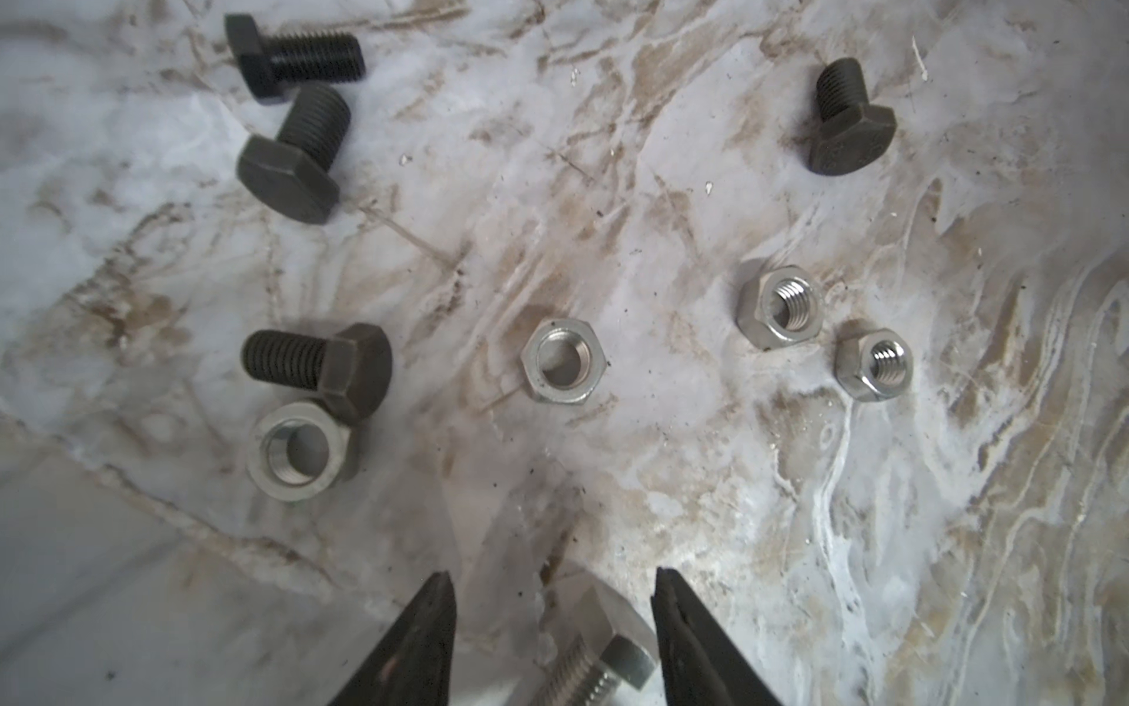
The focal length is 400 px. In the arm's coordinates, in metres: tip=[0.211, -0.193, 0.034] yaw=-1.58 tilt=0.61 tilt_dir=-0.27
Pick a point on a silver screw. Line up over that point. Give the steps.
Silver screw: pixel (610, 669)
Where the gripper would land: (542, 554)
Error right in the image ≈ 0.014 m
Error up in the image ≈ -0.021 m
Image right, in the arm's axes = (cos(yaw), sin(yaw)) = (cos(-1.58), sin(-1.58)) = (-0.009, -1.000)
Image up, in the arm's axes = (-sin(yaw), cos(yaw)) = (1.000, -0.009)
Move = error right × image right + error up × image up = 0.014 × (-0.009, -1.000) + (-0.021) × (1.000, -0.009) = (-0.021, -0.014) m
Goal = tip + move = (0.211, -0.193) + (-0.021, -0.014) = (0.190, -0.207) m
Length of the move = √((-0.021)² + (-0.014)²) = 0.025 m
Lined up before the move (within 0.02 m)? 0.025 ≥ 0.02, so no
